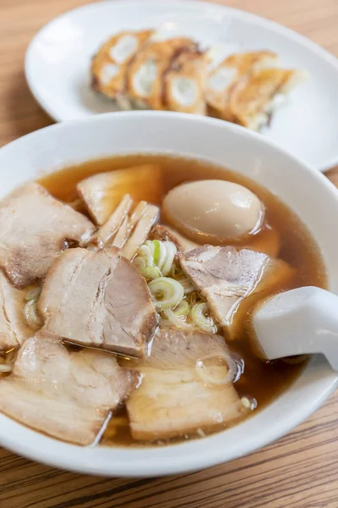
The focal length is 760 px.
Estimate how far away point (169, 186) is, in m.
0.441
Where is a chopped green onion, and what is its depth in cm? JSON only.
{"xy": [168, 257], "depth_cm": 39.6}
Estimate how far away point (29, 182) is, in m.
0.430
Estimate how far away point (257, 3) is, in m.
0.696
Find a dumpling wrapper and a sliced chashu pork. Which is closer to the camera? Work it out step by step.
Dumpling wrapper: at (116, 63), depth ≈ 57.0 cm
Sliced chashu pork: at (183, 387), depth ≈ 35.1 cm
Comparison: 35.1 < 57.0
Answer: sliced chashu pork
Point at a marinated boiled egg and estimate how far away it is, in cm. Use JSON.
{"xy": [214, 211], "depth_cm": 41.9}
